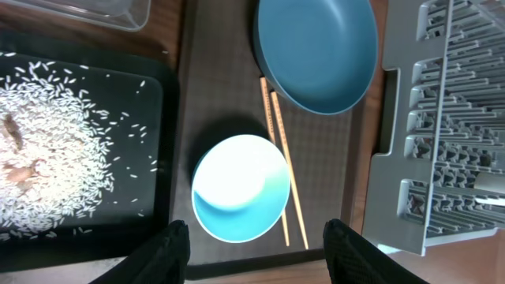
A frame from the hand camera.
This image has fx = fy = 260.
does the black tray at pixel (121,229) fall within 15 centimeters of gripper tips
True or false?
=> false
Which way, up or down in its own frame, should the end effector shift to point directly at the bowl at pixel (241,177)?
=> Down.
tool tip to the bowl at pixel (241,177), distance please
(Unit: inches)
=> 9.2 inches.
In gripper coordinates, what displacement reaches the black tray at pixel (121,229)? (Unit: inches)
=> Left by 5.5 inches, down by 5.1 inches and forward by 5.1 inches.
